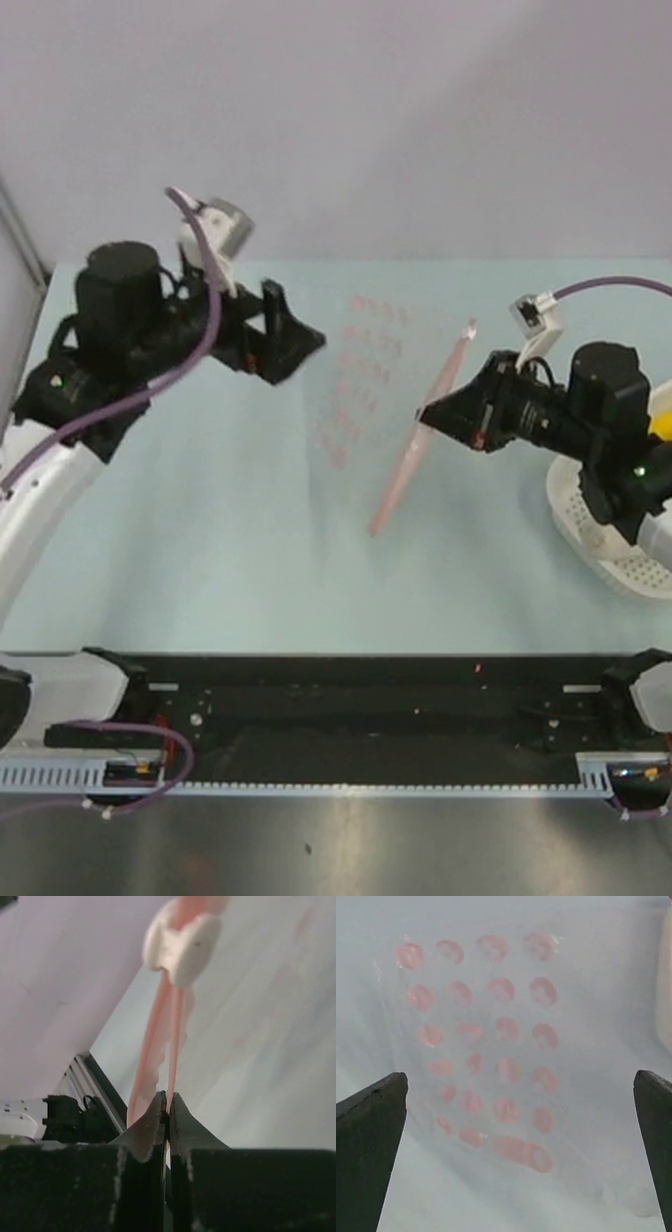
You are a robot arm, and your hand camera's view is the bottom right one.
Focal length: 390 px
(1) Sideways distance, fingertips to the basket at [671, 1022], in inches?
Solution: 8.4 in right
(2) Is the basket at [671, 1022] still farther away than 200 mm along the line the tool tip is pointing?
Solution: yes
